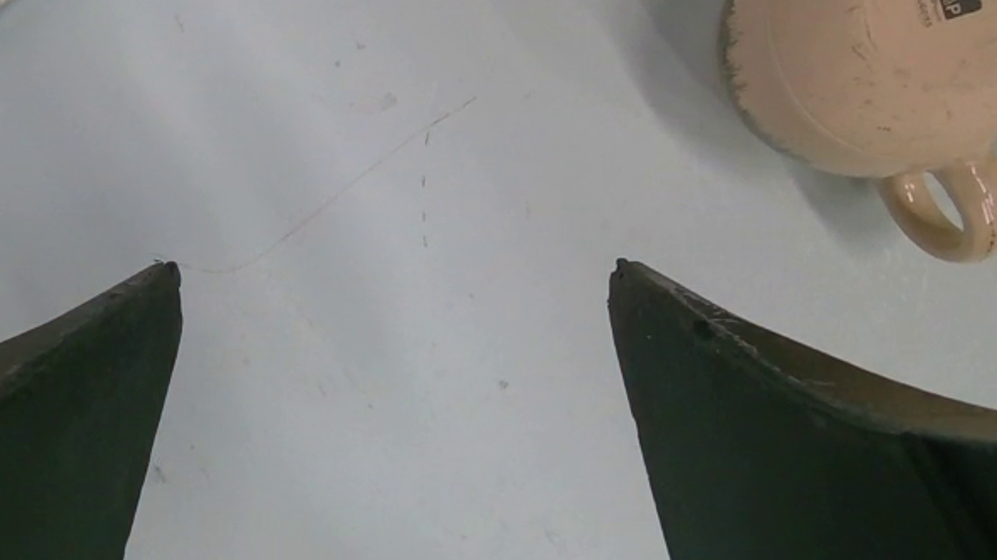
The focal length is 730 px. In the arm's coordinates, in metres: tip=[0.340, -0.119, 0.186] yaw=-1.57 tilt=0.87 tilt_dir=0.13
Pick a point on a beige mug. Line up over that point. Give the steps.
Beige mug: pixel (896, 32)
Spot straight below the gripper: (458, 225)
Gap right in the picture ≈ 0.134 m
Gap up in the picture ≈ 0.063 m
Picture right, in the arm's axes = (cos(yaw), sin(yaw)) = (cos(-1.57), sin(-1.57)) = (0.001, -1.000)
Picture up, in the arm's axes = (-sin(yaw), cos(yaw)) = (1.000, 0.001)
Move = gap right * picture right + gap up * picture up = 0.134 * (0.001, -1.000) + 0.063 * (1.000, 0.001) = (0.063, -0.134) m
Goal = tip + move = (0.340, -0.119) + (0.063, -0.134) = (0.403, -0.253) m
Distance to move = sqrt(0.063^2 + (-0.134)^2) = 0.148 m
Lined up to begin with (within 0.02 m)? 0.148 >= 0.02, so no
